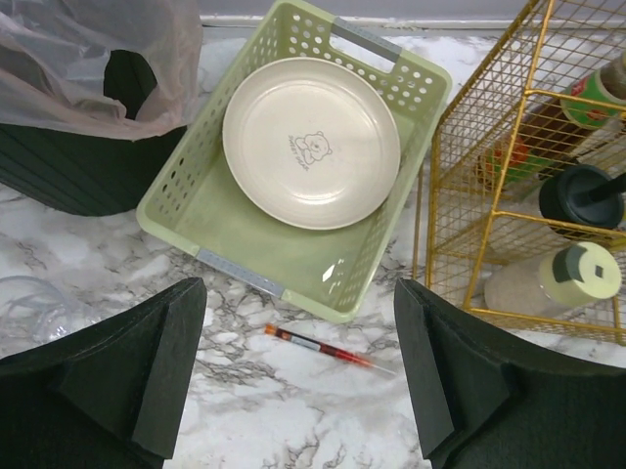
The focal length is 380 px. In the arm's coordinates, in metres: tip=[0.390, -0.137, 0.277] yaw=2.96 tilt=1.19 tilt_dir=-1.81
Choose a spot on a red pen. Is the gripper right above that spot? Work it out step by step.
Red pen: pixel (275, 331)
Where the gripper would land: (271, 334)
Gap right in the picture: about 0.003 m
Gap up in the picture: about 0.004 m
Picture right, in the arm's axes = (cos(yaw), sin(yaw)) = (cos(2.96), sin(2.96)) = (-0.984, 0.181)
Picture up, in the arm's axes = (-sin(yaw), cos(yaw)) = (-0.181, -0.984)
Move = gap right * picture right + gap up * picture up = 0.003 * (-0.984, 0.181) + 0.004 * (-0.181, -0.984) = (-0.004, -0.003) m
Goal = tip + move = (0.390, -0.137) + (-0.004, -0.003) = (0.386, -0.140) m
Length of the move = sqrt((-0.004)^2 + (-0.003)^2) = 0.005 m
Lined up (within 0.02 m)? 0.005 < 0.02, so yes
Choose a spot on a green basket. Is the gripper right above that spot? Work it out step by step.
Green basket: pixel (194, 207)
Where the gripper would land: (271, 334)
Gap right in the picture: about -0.090 m
Gap up in the picture: about 0.134 m
Picture right, in the arm's axes = (cos(yaw), sin(yaw)) = (cos(2.96), sin(2.96)) = (-0.984, 0.181)
Picture up, in the arm's axes = (-sin(yaw), cos(yaw)) = (-0.181, -0.984)
Move = gap right * picture right + gap up * picture up = -0.090 * (-0.984, 0.181) + 0.134 * (-0.181, -0.984) = (0.064, -0.148) m
Goal = tip + move = (0.390, -0.137) + (0.064, -0.148) = (0.454, -0.285) m
Length of the move = sqrt(0.064^2 + (-0.148)^2) = 0.161 m
Lined up (within 0.02 m)? 0.161 >= 0.02, so no
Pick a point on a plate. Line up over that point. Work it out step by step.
Plate: pixel (311, 141)
Where the gripper would land: (271, 334)
Gap right in the picture: about 0.037 m
Gap up in the picture: about 0.222 m
Picture right, in the arm's axes = (cos(yaw), sin(yaw)) = (cos(2.96), sin(2.96)) = (-0.984, 0.181)
Picture up, in the arm's axes = (-sin(yaw), cos(yaw)) = (-0.181, -0.984)
Move = gap right * picture right + gap up * picture up = 0.037 * (-0.984, 0.181) + 0.222 * (-0.181, -0.984) = (-0.077, -0.212) m
Goal = tip + move = (0.390, -0.137) + (-0.077, -0.212) = (0.313, -0.349) m
Length of the move = sqrt((-0.077)^2 + (-0.212)^2) = 0.226 m
Lined up before the move (within 0.02 m)? 0.226 >= 0.02, so no
